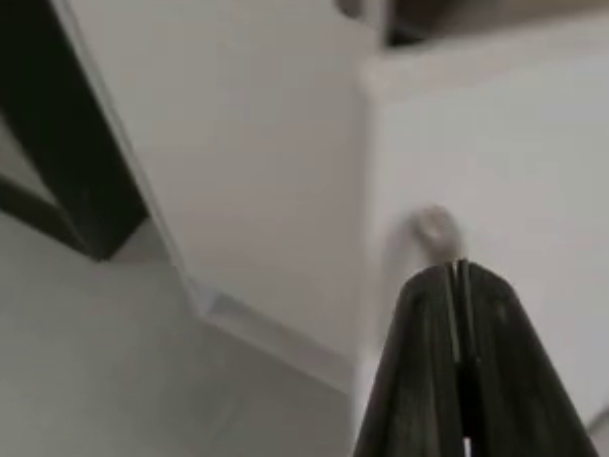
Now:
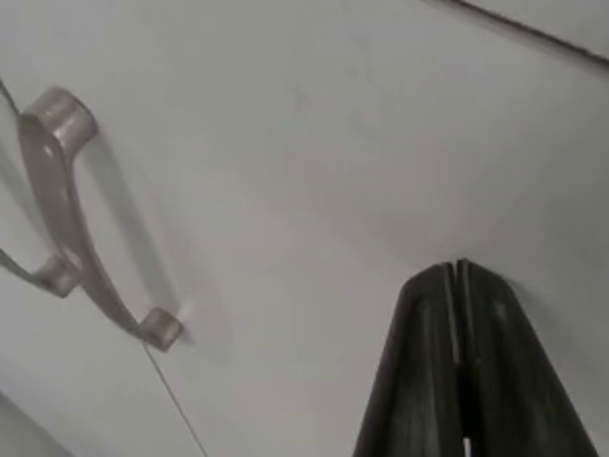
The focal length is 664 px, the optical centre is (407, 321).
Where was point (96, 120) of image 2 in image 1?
out of view
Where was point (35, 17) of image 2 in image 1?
out of view
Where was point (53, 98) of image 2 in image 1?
out of view
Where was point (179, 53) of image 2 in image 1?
out of view
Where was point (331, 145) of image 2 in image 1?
out of view
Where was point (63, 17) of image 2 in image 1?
out of view
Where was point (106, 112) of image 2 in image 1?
out of view
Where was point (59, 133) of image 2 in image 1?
out of view
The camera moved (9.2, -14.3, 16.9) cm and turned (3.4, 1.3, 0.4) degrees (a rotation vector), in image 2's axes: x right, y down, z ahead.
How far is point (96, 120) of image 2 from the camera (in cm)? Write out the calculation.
Same point in image 1: out of view, so can't triangulate
Depth ~ 20.7 cm
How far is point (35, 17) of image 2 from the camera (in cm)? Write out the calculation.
Same point in image 1: out of view, so can't triangulate
Depth ~ 18.2 cm
